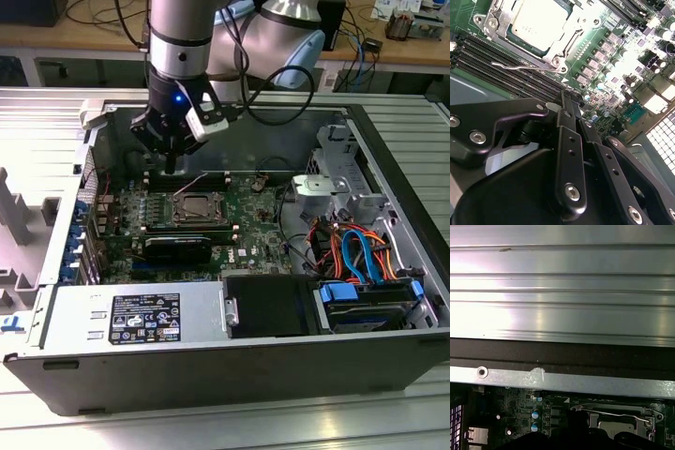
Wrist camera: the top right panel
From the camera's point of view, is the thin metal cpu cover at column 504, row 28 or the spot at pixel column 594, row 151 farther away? Looks like the thin metal cpu cover at column 504, row 28.
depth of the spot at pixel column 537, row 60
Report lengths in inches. I'd say 7 in.
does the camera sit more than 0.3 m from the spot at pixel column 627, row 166 No.
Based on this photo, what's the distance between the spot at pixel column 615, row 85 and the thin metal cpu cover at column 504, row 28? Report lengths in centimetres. Looks like 14 cm.
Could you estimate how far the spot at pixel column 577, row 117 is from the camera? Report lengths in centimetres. Its depth is about 13 cm.
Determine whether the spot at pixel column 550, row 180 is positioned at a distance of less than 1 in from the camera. No.
